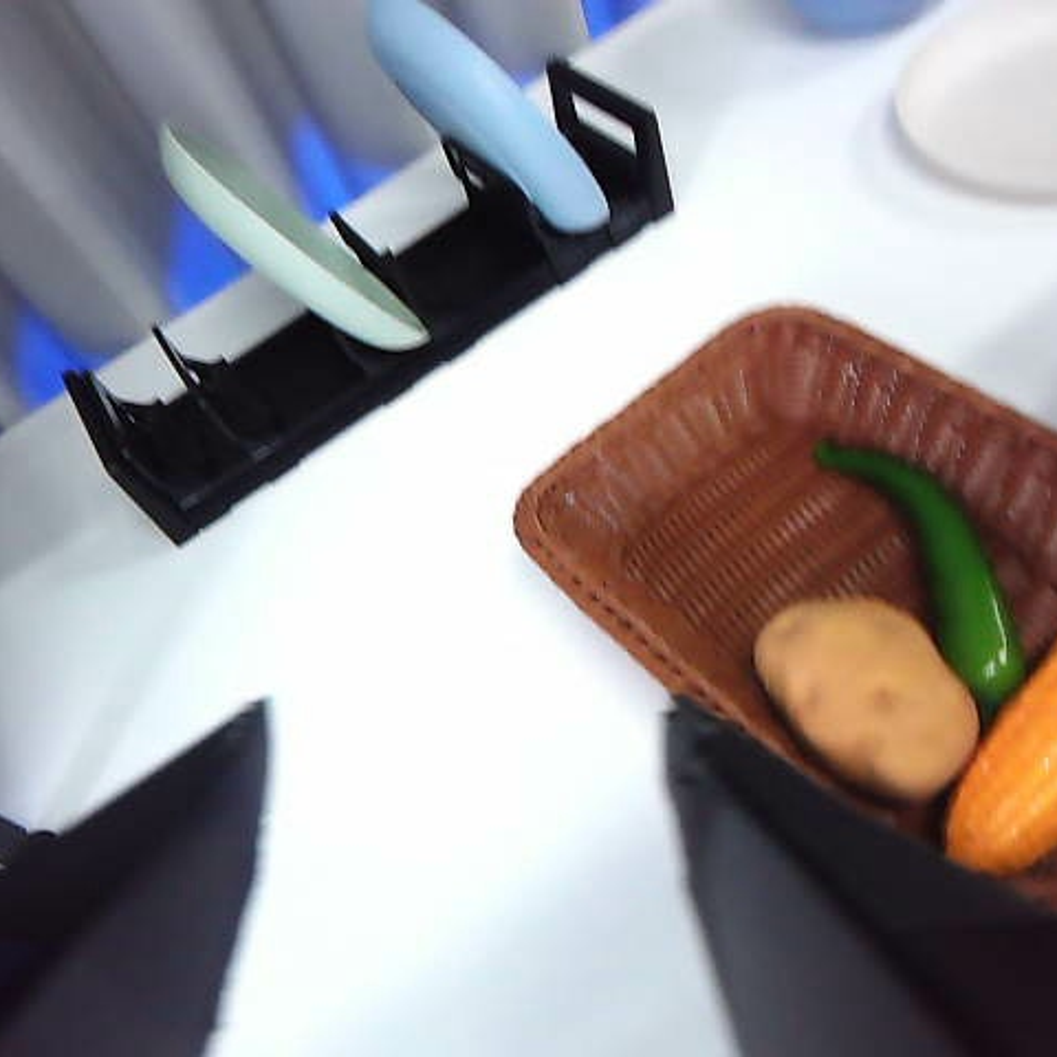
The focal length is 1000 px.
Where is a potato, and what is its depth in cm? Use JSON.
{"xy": [868, 696], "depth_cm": 38.2}
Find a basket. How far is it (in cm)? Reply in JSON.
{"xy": [716, 441], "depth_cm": 54.0}
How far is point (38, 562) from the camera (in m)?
0.691
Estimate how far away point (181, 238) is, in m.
0.780
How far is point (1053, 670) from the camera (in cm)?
35.8
